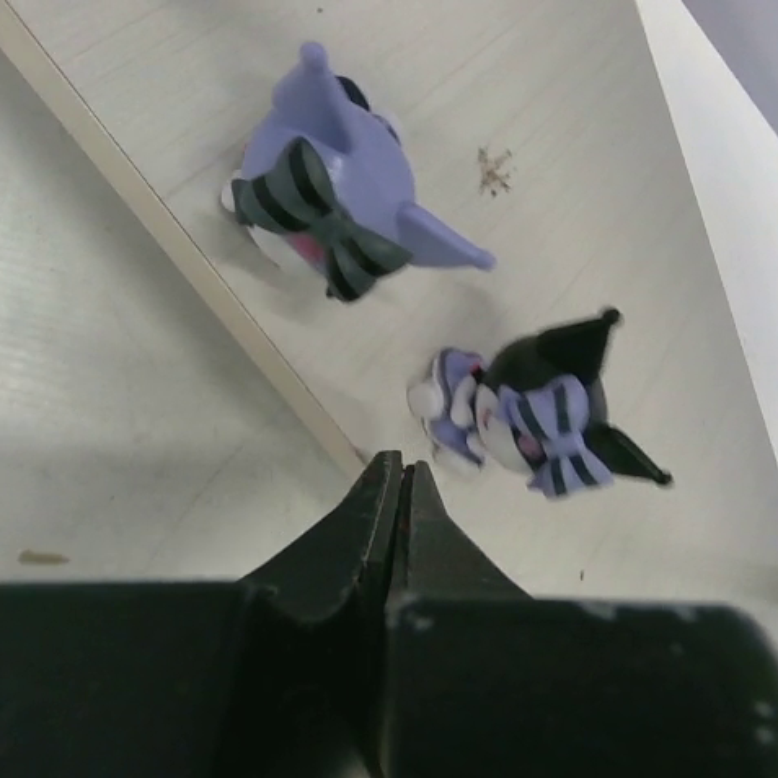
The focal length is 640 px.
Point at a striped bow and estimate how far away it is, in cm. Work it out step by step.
Location: (291, 199)
Edge pixels: (267, 173), (371, 288)
Size in the image = √((371 − 267)² + (288 − 173)²) = 155 px
Physical size ≈ 2.6 cm
Depth = focal length × physical size / size in the image = 640 × 2.6 / 155 = 10.7 cm
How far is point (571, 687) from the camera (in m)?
0.030
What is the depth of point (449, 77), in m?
0.175
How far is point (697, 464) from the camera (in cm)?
29.0
